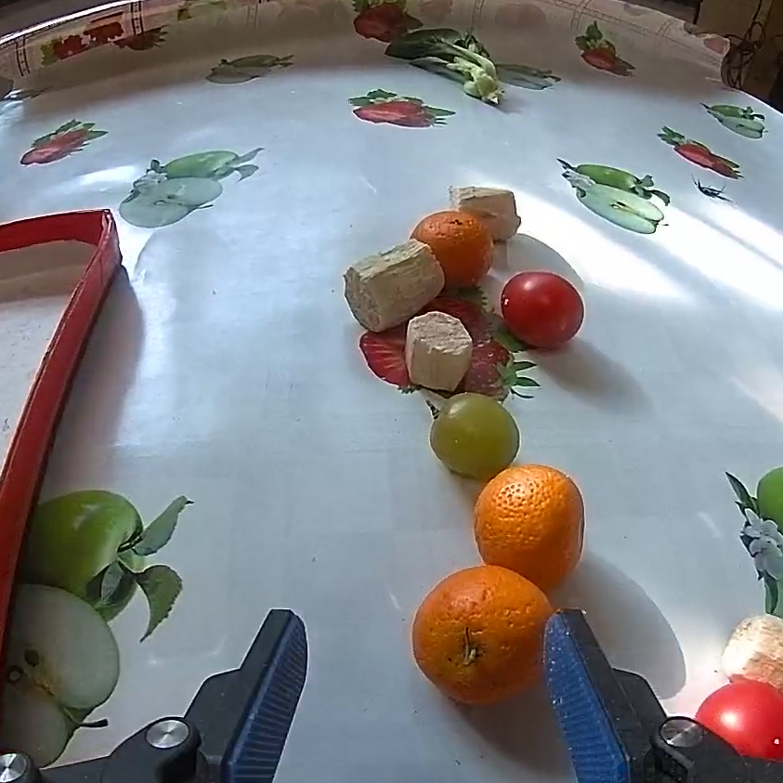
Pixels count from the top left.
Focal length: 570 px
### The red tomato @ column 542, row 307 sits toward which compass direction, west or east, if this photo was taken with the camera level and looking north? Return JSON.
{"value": "east"}

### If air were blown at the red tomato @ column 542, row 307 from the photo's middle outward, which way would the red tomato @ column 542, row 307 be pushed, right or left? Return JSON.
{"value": "right"}

